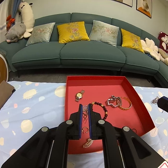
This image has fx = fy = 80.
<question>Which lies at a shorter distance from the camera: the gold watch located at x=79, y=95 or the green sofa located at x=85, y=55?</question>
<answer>The gold watch</answer>
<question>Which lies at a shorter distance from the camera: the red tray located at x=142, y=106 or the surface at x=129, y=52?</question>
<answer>The red tray located at x=142, y=106</answer>
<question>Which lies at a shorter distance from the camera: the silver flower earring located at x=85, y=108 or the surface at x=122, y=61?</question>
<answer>The silver flower earring located at x=85, y=108</answer>
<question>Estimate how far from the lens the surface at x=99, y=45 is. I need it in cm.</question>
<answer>85.5 cm</answer>
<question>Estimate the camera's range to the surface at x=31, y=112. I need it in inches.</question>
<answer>8.0 in</answer>
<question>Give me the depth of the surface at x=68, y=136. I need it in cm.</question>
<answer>6.4 cm</answer>
